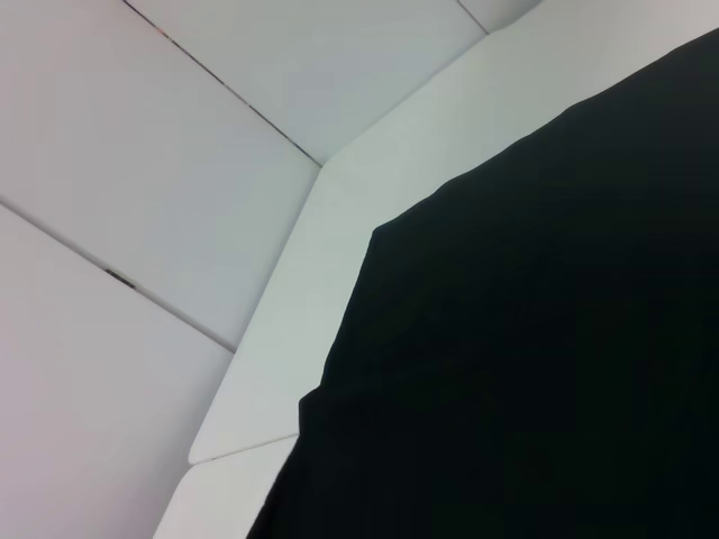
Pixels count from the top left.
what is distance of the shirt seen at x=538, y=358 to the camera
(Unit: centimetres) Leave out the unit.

46.4

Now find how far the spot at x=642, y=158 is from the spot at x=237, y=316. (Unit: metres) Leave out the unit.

0.657

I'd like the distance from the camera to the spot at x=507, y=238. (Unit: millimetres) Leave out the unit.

589

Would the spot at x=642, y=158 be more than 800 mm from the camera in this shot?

No

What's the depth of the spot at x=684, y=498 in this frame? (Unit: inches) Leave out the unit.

12.8

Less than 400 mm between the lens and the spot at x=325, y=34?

No

